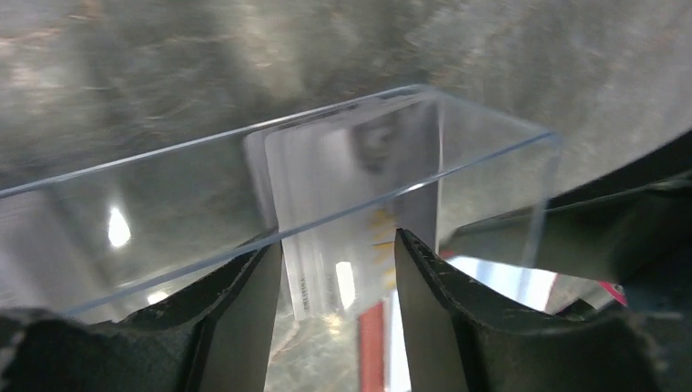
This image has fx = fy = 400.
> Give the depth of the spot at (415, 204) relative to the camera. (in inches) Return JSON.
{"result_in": 6.8}
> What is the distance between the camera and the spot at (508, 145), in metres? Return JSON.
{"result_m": 0.198}
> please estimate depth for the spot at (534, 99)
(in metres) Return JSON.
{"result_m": 0.193}
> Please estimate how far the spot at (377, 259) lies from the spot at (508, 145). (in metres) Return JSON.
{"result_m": 0.090}
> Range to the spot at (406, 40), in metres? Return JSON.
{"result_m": 0.146}
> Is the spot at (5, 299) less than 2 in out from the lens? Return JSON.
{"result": false}
